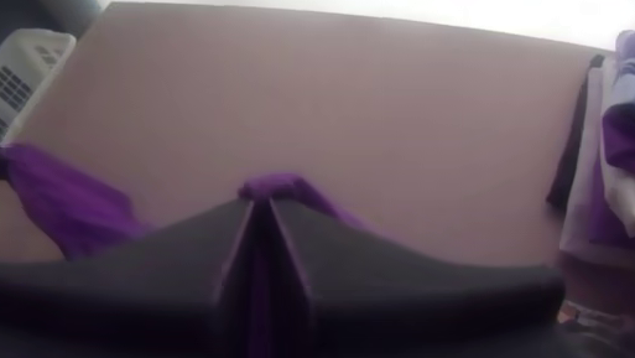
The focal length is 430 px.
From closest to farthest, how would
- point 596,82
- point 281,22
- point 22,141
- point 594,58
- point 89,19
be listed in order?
point 596,82 → point 594,58 → point 281,22 → point 22,141 → point 89,19

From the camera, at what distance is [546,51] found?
0.42 meters

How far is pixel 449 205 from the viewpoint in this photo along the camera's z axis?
38.9cm

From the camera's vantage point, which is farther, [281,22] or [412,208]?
[281,22]

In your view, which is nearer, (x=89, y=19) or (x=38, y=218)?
(x=38, y=218)

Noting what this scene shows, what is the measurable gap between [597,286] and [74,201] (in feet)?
1.55

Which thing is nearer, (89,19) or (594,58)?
(594,58)

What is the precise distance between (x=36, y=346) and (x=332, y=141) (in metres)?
0.43

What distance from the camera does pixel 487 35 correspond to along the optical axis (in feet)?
1.49

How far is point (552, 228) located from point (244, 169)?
332 mm

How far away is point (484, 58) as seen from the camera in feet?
1.45

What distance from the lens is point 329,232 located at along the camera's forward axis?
0.07 m

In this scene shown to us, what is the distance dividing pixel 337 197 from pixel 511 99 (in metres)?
0.21

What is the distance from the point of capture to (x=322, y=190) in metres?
0.44

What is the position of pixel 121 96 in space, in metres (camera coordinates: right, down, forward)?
(-0.309, -0.124, 0.614)

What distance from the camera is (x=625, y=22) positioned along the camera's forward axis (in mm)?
457

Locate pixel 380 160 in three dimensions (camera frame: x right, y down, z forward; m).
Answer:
(0.064, -0.018, 0.432)

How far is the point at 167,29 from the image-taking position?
25.92 inches

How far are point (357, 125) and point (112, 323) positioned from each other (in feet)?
1.42

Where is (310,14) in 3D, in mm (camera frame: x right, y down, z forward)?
(-8, -228, 562)

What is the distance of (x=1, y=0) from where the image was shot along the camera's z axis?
1215 mm

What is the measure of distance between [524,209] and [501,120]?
9.8cm

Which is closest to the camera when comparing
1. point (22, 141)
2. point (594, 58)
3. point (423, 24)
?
point (594, 58)
